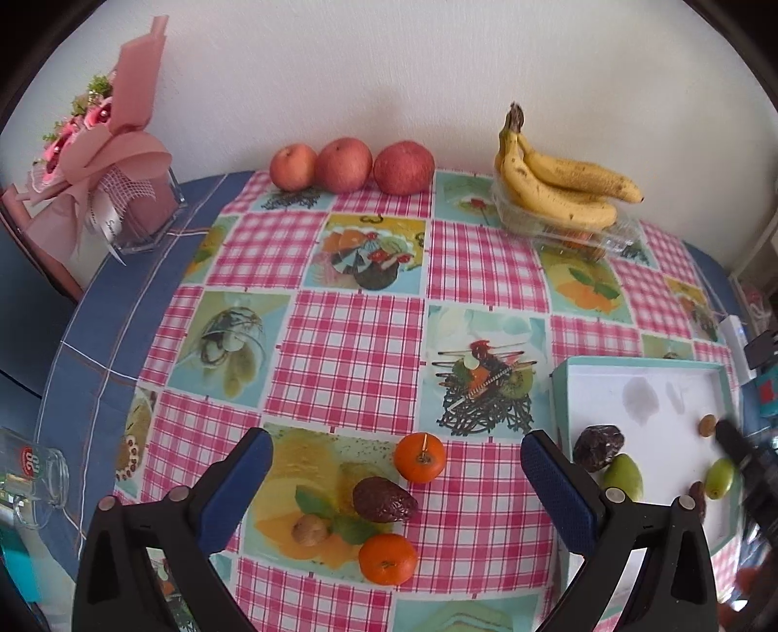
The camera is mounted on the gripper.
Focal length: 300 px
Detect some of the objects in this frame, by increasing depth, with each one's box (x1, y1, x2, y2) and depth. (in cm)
1. green fruit: [601, 454, 643, 502]; 16.0 cm
2. dark brown date: [352, 476, 418, 523]; 16.9 cm
3. dark brown date: [573, 425, 624, 473]; 17.4 cm
4. clear plastic container: [492, 177, 639, 260]; 25.2 cm
5. yellow banana bunch: [495, 103, 642, 230]; 27.3 cm
6. red apple: [373, 140, 435, 195]; 30.5 cm
7. red apple: [315, 138, 372, 194]; 31.1 cm
8. red apple: [269, 143, 317, 192]; 32.4 cm

